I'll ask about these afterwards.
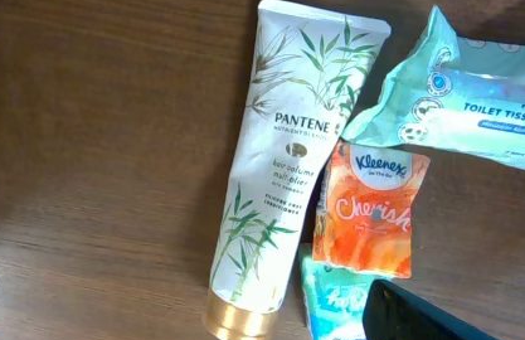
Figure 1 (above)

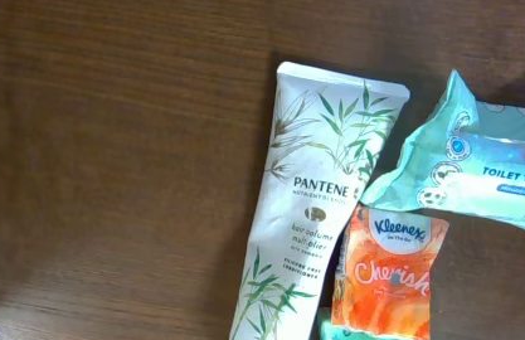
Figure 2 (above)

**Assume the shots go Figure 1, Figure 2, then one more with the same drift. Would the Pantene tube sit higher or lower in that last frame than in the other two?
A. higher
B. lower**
B. lower

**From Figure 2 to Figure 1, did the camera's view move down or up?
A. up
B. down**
B. down

